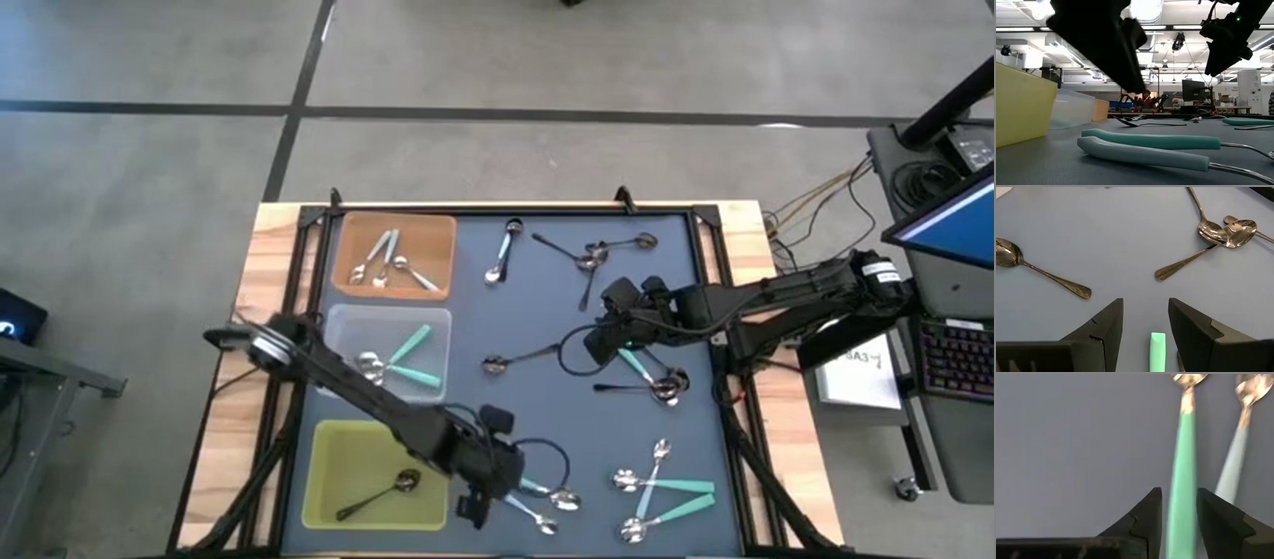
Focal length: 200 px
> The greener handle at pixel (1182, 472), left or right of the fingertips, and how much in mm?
5 millimetres to the right
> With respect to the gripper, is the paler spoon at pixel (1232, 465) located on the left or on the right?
right
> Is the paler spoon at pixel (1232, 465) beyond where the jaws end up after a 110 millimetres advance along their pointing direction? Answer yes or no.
no
